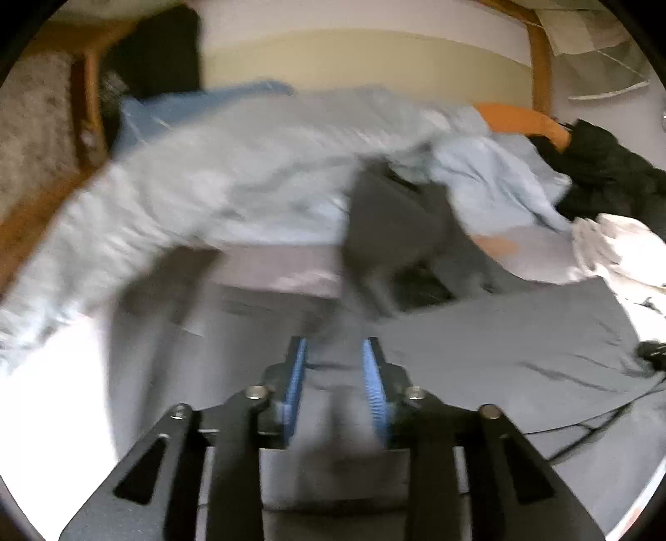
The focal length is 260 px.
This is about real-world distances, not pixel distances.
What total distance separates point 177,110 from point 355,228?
0.804 meters

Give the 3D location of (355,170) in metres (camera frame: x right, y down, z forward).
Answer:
(0.052, -0.228, 0.512)

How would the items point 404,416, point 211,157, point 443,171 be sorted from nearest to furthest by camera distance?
point 404,416
point 211,157
point 443,171

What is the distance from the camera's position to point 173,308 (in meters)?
0.287

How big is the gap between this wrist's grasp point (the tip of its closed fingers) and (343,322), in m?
0.134

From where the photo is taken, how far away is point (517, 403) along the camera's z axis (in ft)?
0.538

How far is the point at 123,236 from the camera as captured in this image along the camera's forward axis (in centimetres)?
37.9

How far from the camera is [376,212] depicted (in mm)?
385

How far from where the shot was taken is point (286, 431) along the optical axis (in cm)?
6.9

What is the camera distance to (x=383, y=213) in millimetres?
373

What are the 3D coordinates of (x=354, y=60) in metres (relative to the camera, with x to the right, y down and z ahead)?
(0.084, -0.784, 0.674)

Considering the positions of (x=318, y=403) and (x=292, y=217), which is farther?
(x=292, y=217)

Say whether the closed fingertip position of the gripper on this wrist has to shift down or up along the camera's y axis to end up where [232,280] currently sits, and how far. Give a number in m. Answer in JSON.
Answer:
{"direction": "up", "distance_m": 0.030}

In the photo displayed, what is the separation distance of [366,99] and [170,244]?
0.655 metres

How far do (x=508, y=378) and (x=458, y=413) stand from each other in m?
0.181

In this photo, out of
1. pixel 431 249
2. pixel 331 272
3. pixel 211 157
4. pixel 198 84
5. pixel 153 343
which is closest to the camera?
pixel 153 343

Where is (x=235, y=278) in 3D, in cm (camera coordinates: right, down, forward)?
(-14.3, 0.2, 36.5)

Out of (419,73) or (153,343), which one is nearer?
(153,343)

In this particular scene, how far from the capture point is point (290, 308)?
0.277m

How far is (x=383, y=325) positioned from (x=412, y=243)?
0.130m

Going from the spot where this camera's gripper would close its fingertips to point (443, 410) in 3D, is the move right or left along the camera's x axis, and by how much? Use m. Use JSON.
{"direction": "right", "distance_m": 0.036}

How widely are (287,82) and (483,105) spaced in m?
0.756

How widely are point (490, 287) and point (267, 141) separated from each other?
1.574ft

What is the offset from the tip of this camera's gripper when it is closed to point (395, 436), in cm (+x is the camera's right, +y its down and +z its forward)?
(2.0, 1.5, -6.4)

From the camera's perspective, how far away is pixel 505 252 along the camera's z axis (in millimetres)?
364

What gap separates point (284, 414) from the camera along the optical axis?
72 millimetres

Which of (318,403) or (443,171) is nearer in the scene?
(318,403)
